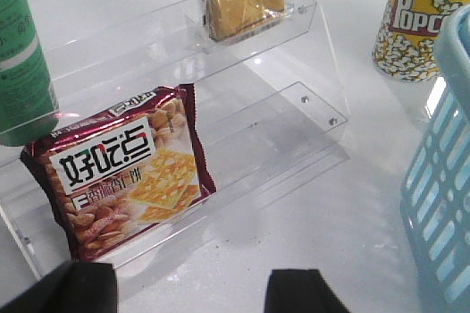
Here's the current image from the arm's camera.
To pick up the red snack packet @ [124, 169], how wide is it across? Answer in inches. roughly 5.3 inches
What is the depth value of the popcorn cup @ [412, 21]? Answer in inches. roughly 19.7 inches
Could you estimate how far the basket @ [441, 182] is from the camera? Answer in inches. roughly 14.0 inches
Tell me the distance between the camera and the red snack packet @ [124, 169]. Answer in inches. roughly 13.9 inches
